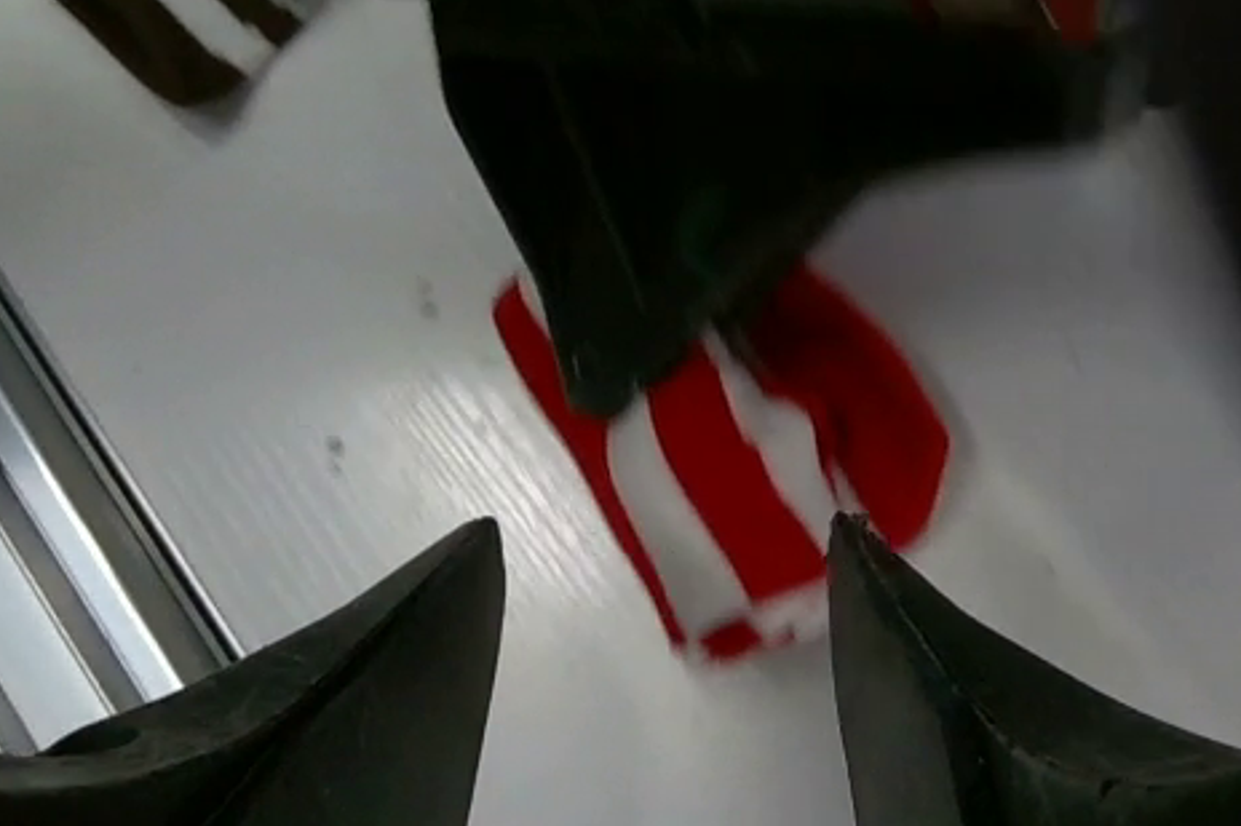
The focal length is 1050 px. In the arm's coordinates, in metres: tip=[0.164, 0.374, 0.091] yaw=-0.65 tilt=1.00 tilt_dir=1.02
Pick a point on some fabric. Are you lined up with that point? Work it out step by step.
Fabric: pixel (726, 466)
Where the gripper would land if lowered vertically: (705, 549)
Offset right in the picture ≈ 0.004 m
Offset up in the picture ≈ 0.014 m
Picture right, in the arm's axes = (cos(yaw), sin(yaw)) = (cos(-0.65), sin(-0.65)) = (0.796, -0.605)
Picture up, in the arm's axes = (-sin(yaw), cos(yaw)) = (0.605, 0.796)
Move = offset right × picture right + offset up × picture up = 0.004 × (0.796, -0.605) + 0.014 × (0.605, 0.796) = (0.012, 0.009) m
Goal = tip + move = (0.164, 0.374) + (0.012, 0.009) = (0.176, 0.383) m
Length of the move = √(0.012² + 0.009²) = 0.015 m
Lined up (within 0.02 m)? 0.015 < 0.02, so yes
